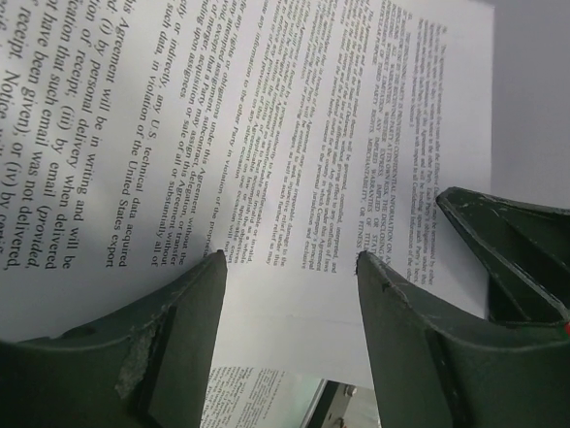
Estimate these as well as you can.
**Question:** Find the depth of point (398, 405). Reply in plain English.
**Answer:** Maybe 8.7 cm.

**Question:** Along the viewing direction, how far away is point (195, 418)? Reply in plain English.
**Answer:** That's 10.5 cm.

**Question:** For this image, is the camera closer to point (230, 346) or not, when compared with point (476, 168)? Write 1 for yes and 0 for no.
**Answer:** 1

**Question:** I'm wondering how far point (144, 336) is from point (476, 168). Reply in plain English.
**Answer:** About 20.9 cm, straight-line.

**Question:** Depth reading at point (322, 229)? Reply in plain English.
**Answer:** I'd estimate 18.6 cm.

